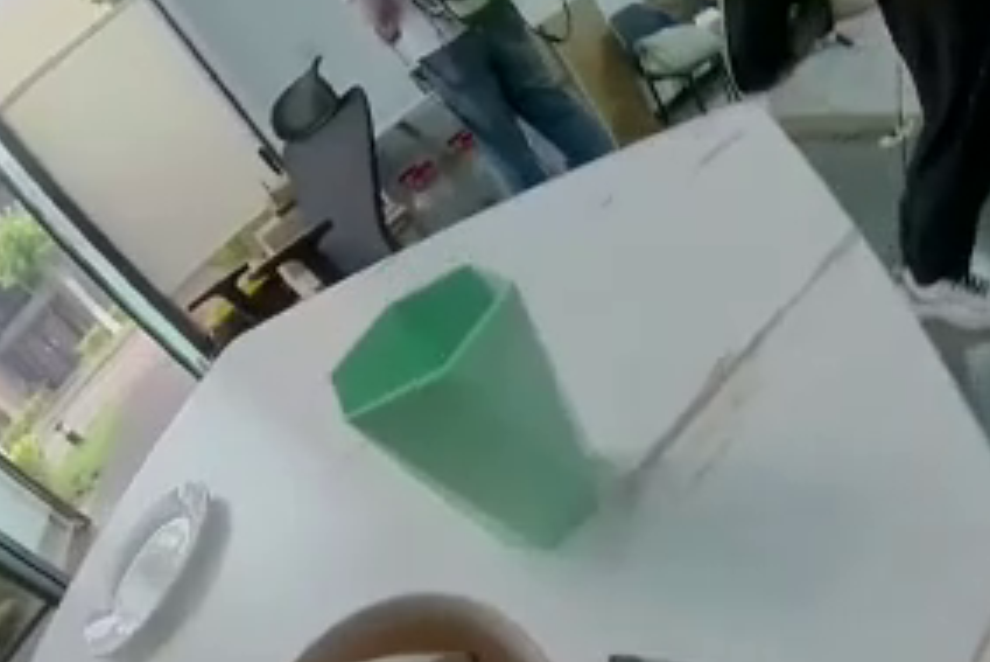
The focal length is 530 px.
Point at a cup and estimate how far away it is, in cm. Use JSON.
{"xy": [470, 411], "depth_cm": 14.6}
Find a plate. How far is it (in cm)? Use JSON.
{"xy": [145, 565], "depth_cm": 35.5}
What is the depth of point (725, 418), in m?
0.198
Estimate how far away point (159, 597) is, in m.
0.287
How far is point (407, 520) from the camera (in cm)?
24.7
